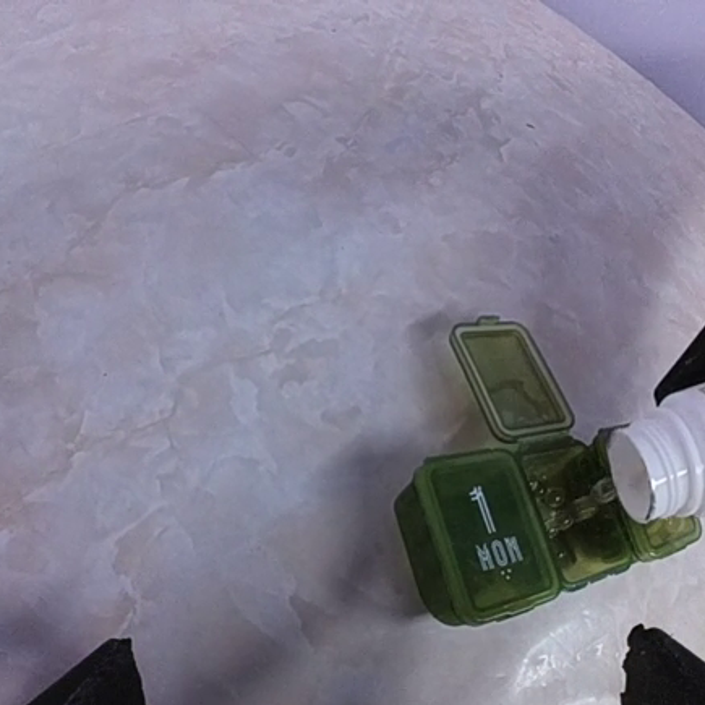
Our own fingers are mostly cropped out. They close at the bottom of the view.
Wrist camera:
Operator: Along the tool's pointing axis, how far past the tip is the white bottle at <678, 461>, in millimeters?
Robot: 36 millimeters
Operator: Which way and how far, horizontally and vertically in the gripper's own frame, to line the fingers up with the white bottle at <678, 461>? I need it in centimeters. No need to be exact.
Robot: right 7 centimeters, then up 2 centimeters
